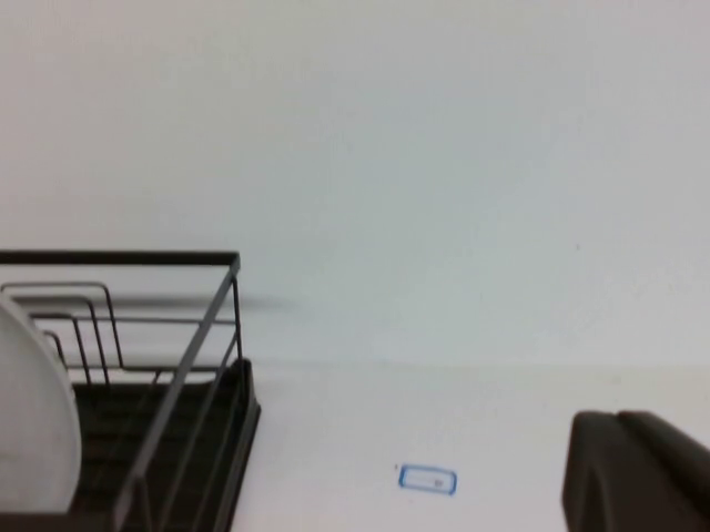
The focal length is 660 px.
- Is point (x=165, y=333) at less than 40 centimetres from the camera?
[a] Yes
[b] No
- b
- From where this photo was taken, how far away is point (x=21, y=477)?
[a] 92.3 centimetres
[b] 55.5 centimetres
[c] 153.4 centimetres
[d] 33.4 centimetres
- d
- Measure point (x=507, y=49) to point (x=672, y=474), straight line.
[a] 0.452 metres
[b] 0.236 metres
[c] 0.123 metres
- a
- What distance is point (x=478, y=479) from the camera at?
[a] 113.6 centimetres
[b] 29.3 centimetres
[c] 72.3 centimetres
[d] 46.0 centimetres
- d
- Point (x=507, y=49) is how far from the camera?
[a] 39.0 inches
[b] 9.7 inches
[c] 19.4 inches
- c
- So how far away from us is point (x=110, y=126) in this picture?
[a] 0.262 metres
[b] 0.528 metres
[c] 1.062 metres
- b
